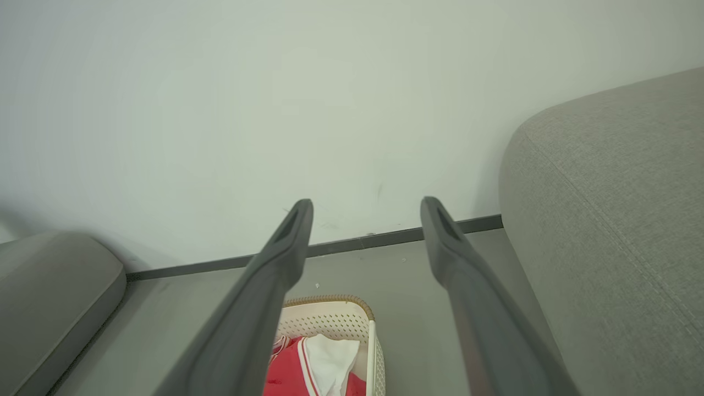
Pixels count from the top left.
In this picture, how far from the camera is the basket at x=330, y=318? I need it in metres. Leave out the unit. 0.533
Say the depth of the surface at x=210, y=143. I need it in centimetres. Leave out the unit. 64.2
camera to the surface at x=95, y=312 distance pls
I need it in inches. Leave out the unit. 33.6
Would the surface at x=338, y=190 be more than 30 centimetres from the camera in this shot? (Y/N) Y
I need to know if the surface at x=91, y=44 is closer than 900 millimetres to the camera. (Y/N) Y
